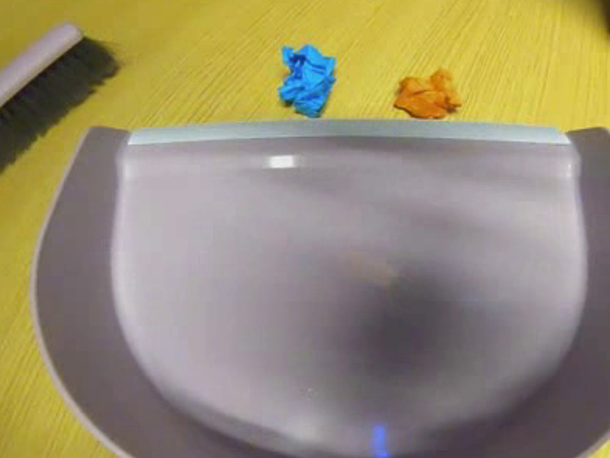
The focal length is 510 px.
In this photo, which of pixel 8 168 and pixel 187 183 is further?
pixel 8 168

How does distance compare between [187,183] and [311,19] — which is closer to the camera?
[187,183]

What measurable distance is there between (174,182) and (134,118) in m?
0.14

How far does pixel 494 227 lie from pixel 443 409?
8.0 centimetres

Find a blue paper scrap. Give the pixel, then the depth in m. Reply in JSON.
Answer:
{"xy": [306, 79], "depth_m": 0.271}

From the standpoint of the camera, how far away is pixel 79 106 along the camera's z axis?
1.045 feet

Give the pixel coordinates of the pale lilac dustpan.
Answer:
(346, 295)

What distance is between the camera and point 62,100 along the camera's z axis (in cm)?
31.0

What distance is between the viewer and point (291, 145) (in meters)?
0.19

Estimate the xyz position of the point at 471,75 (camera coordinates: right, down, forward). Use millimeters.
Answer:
(103, -114, 292)

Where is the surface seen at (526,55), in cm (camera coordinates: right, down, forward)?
(14.9, -14.2, 30.1)

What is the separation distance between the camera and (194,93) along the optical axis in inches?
12.10

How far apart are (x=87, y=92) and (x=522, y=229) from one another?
0.30m

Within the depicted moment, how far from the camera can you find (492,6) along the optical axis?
1.109 ft

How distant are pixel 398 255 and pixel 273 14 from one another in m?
0.27

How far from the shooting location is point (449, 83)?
262 millimetres

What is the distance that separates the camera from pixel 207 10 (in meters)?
0.37

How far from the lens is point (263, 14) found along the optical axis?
35.4cm

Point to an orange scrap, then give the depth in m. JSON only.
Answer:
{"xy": [426, 95], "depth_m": 0.264}

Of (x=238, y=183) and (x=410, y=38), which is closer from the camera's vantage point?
(x=238, y=183)
